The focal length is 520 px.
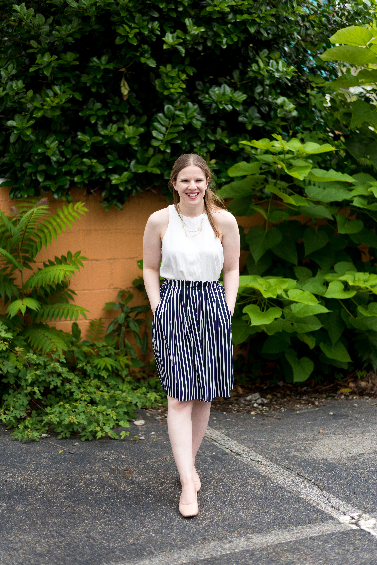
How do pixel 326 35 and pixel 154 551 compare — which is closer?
pixel 154 551

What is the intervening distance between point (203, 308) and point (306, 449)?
1385 mm

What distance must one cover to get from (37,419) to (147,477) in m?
1.05

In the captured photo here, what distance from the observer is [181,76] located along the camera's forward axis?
13.8 ft

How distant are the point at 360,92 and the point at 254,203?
145cm

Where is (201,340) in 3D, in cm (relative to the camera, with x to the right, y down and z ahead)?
(7, 31, 276)

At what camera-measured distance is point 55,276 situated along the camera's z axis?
3.82 m

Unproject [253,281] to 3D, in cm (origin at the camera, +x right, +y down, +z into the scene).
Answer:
(48, -1, 384)

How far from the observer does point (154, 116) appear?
4.25 meters

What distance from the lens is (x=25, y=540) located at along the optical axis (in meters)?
2.42

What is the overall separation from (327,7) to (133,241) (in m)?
2.84

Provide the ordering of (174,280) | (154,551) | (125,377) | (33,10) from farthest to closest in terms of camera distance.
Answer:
(125,377) > (33,10) > (174,280) > (154,551)

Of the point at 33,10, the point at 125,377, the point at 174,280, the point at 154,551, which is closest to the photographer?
the point at 154,551

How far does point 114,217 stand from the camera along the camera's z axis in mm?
4473

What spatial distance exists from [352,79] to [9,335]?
131 inches

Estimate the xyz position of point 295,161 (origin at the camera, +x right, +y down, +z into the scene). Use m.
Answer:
(0.78, -0.88, 3.82)

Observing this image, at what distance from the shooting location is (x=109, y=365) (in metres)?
4.00

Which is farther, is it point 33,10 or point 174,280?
point 33,10

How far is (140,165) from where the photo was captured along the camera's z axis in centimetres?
430

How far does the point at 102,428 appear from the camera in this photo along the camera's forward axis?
3645mm

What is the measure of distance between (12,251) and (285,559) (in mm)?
2846

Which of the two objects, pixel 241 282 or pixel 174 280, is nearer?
pixel 174 280

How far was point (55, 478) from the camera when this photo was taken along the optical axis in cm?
303
